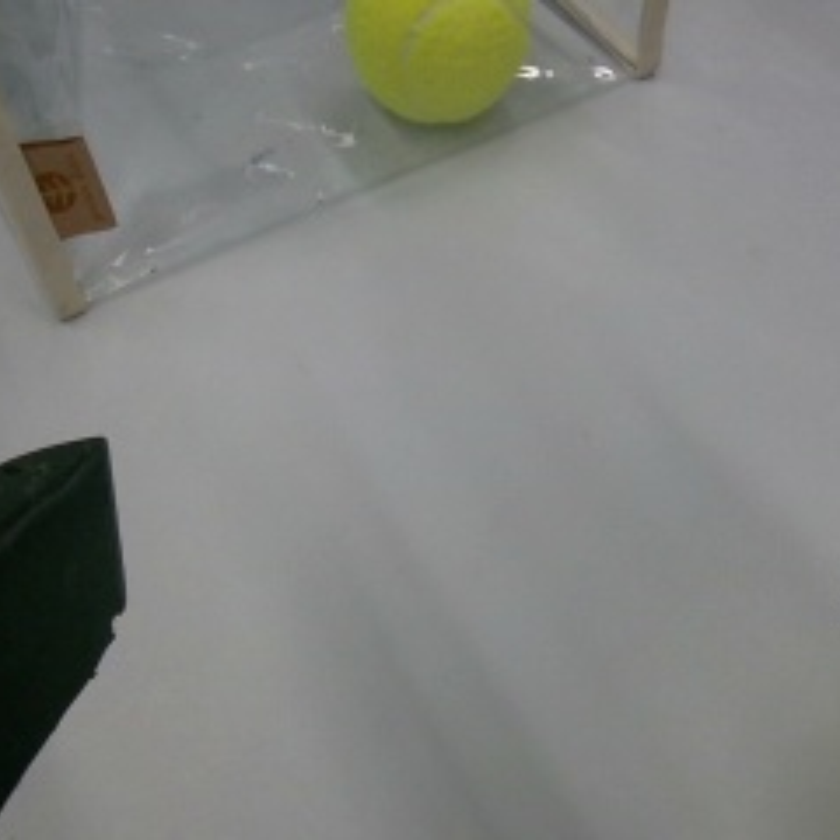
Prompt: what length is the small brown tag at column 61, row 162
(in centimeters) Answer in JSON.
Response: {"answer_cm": 2.9}

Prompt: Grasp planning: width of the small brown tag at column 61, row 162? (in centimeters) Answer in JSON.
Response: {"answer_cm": 1.6}

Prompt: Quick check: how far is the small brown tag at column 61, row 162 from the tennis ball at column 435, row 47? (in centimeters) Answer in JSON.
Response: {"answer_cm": 12.3}

